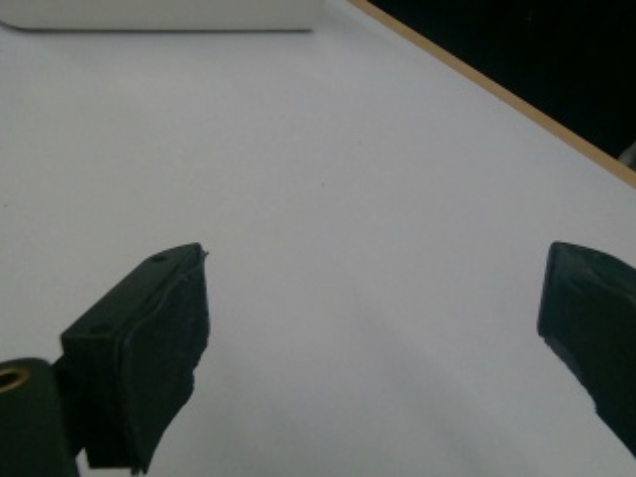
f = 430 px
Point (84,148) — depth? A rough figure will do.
23 centimetres

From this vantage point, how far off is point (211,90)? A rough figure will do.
30 centimetres

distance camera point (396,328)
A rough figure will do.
20 centimetres

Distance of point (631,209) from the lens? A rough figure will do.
33 centimetres

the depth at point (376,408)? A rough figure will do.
17 centimetres

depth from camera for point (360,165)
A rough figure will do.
28 centimetres

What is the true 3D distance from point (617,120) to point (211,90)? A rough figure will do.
197 centimetres

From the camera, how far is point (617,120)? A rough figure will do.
172 centimetres

